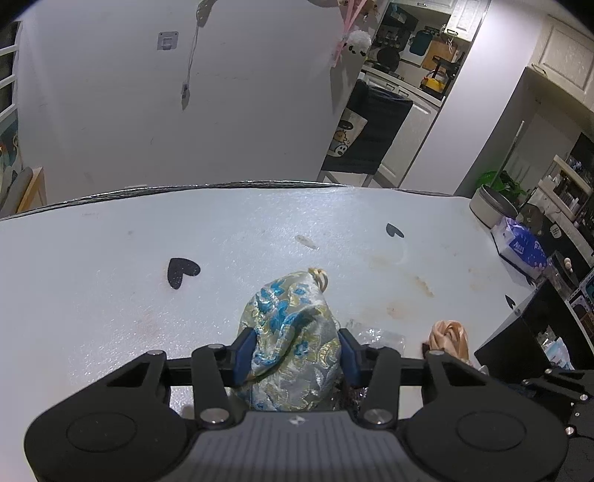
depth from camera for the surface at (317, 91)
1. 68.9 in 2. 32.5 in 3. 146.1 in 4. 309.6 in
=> 2. 32.5 in
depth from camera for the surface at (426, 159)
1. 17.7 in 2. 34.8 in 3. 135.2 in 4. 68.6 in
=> 4. 68.6 in
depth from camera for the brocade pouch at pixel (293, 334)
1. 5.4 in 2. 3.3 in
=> 1. 5.4 in
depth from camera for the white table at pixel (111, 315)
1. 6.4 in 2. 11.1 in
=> 1. 6.4 in
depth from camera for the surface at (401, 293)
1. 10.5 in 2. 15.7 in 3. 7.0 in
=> 1. 10.5 in
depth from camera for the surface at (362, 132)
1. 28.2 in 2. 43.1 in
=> 2. 43.1 in
